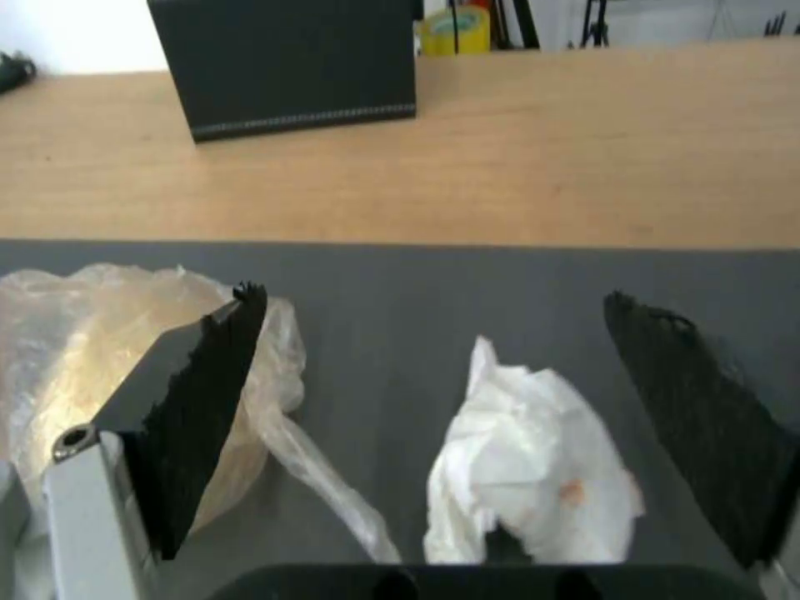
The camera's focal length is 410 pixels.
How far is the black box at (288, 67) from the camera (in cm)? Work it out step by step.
Actual size ~ 19.7 cm
Edges: (171, 70), (413, 64)
Size in pixels = sqrt((413 - 171)**2 + (70 - 64)**2) = 242 px
Depth = focal length * actual size / size in pixels = 410 * 19.7 / 242 = 33.4 cm
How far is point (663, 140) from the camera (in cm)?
32.1
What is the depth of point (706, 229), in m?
0.257
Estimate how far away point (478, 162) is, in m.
0.315
